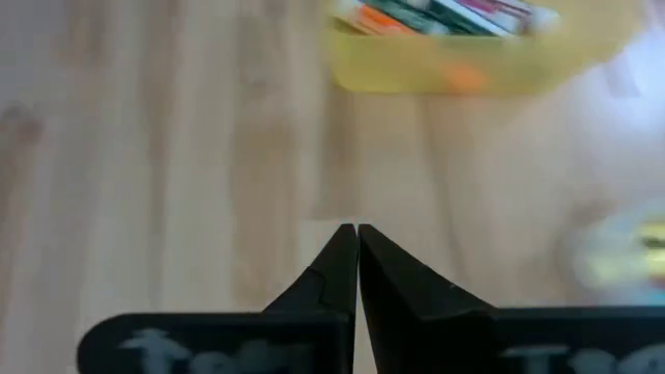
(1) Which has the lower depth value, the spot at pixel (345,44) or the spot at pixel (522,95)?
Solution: The spot at pixel (345,44).
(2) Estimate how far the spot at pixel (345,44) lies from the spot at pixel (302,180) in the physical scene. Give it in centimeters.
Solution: 9.0 cm.
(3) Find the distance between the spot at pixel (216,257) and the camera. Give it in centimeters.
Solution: 21.5 cm.
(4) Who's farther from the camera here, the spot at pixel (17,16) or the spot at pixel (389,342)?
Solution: The spot at pixel (17,16).
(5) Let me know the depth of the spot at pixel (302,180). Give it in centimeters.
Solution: 23.0 cm.
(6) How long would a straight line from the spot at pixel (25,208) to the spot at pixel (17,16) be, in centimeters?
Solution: 15.7 cm.
